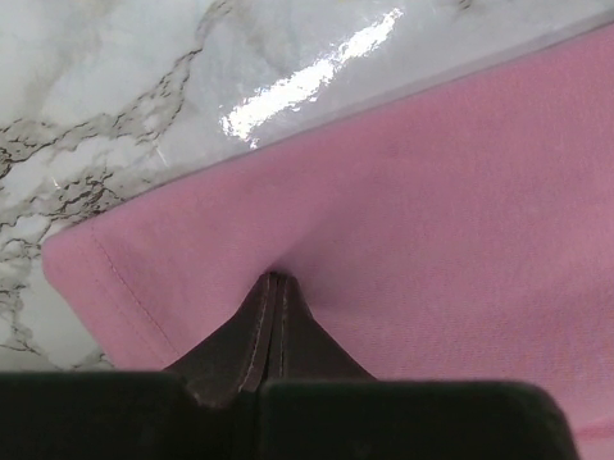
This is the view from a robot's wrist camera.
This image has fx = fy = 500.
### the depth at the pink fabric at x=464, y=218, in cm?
13.0

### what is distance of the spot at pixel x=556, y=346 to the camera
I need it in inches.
5.5

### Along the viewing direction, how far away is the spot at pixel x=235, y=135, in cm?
13.8

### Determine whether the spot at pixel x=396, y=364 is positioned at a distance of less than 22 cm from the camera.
yes

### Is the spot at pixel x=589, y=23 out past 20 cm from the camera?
no

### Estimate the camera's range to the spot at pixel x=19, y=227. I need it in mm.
169

